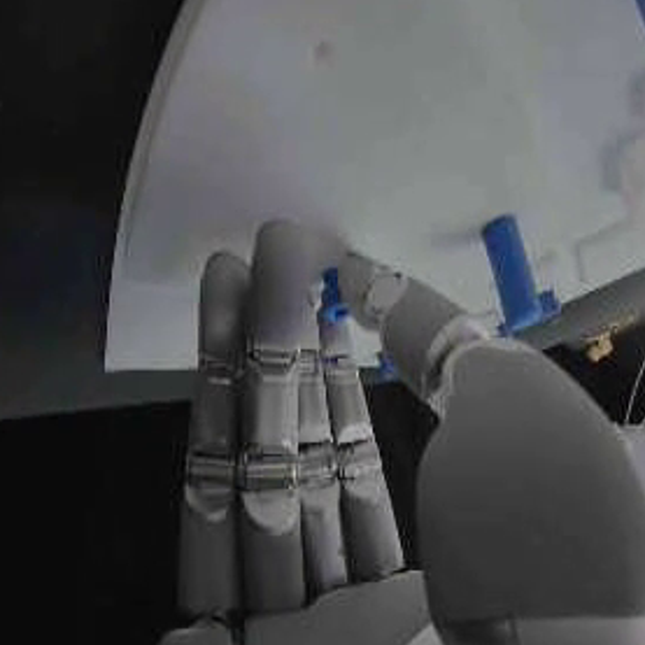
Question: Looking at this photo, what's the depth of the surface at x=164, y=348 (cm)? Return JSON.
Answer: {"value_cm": 17}

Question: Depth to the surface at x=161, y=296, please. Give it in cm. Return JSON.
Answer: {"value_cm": 12}

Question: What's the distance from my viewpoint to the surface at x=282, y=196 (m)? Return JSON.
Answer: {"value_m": 0.09}

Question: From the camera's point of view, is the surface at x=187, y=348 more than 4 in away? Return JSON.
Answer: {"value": true}

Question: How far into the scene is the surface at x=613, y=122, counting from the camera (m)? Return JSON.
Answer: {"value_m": 0.07}

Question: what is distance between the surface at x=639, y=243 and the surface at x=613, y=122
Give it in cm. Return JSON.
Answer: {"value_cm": 17}

